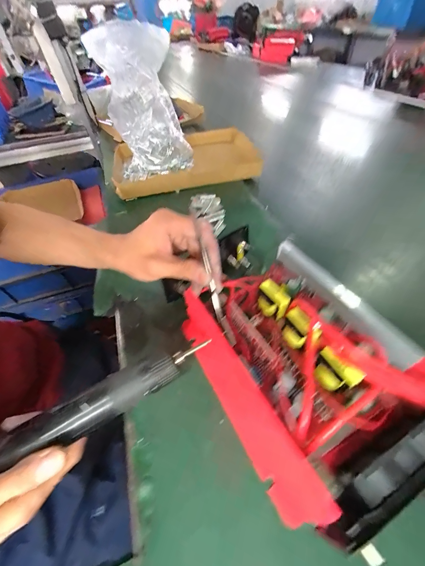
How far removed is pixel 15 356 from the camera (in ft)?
1.00

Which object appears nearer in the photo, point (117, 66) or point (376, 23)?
point (117, 66)

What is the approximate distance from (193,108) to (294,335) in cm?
89.9

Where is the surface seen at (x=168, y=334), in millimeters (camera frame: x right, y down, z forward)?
(-52, 62, 285)

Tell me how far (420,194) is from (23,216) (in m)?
0.75

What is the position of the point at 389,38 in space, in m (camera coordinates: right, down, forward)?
(1.362, -1.878, 1.836)

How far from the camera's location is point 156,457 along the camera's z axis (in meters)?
0.21

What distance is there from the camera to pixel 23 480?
0.17 metres

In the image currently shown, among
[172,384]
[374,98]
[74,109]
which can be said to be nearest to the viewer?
[172,384]

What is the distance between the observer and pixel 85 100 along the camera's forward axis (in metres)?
0.73

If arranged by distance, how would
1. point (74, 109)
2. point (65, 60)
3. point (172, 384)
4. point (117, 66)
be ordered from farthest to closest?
point (74, 109)
point (65, 60)
point (117, 66)
point (172, 384)

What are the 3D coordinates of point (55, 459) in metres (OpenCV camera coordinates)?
(-0.120, 0.135, 0.183)

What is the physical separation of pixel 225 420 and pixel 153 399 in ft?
0.23

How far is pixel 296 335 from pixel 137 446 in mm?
176

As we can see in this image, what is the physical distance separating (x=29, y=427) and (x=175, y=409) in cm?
12.1

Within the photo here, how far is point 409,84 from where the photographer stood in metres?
0.81

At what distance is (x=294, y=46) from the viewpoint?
144.3cm

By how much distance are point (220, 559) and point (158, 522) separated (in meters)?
0.05

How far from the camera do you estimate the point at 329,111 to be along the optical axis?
0.88 m

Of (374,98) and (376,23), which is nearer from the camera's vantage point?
(374,98)

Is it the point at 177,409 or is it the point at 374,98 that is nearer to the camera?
the point at 177,409

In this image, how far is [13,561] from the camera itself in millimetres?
254

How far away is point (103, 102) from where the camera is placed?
82.2 centimetres
